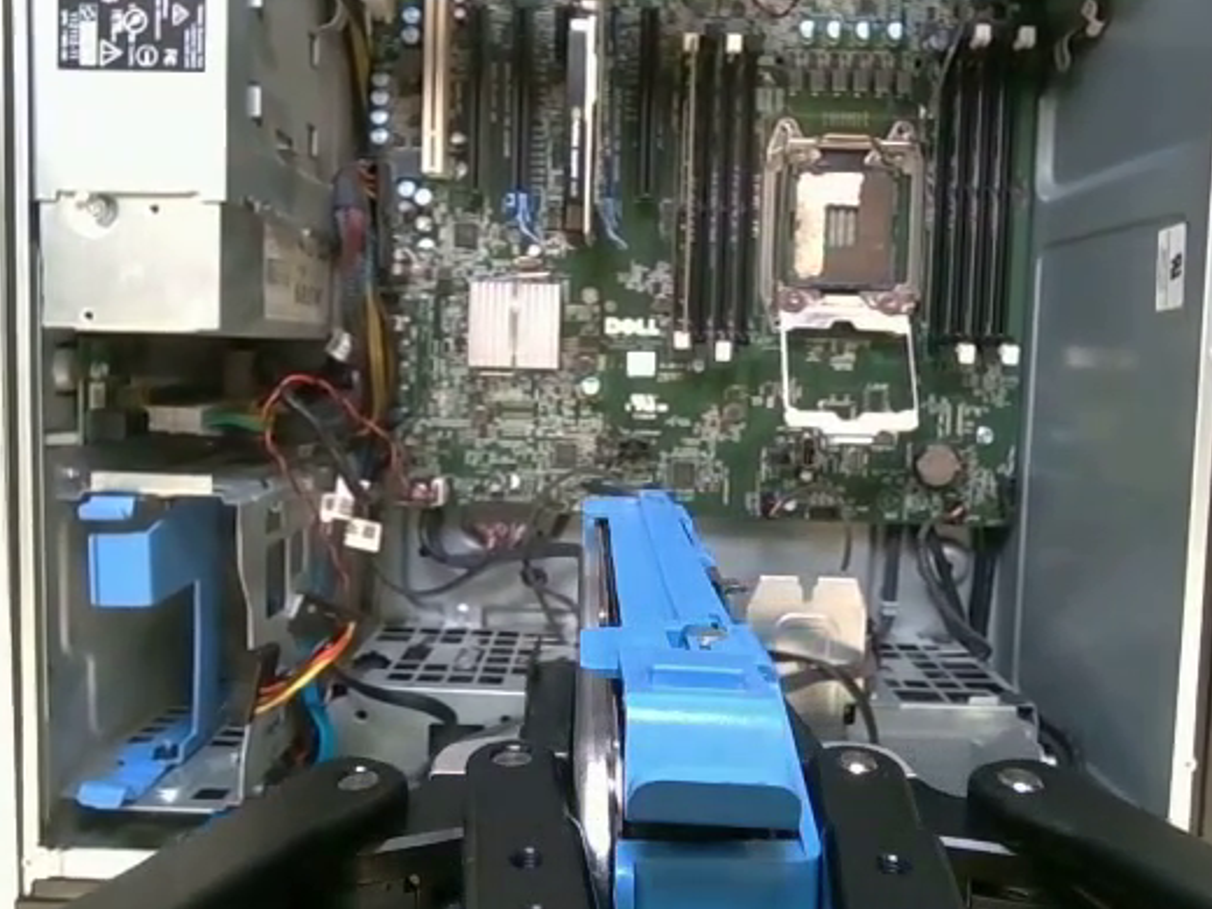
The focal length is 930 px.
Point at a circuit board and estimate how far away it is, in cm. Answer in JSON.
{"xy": [830, 24], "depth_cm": 43.1}
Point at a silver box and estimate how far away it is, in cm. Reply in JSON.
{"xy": [189, 68], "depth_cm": 30.5}
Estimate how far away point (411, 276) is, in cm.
45.3
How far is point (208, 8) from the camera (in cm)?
30.4
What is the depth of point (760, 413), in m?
0.453
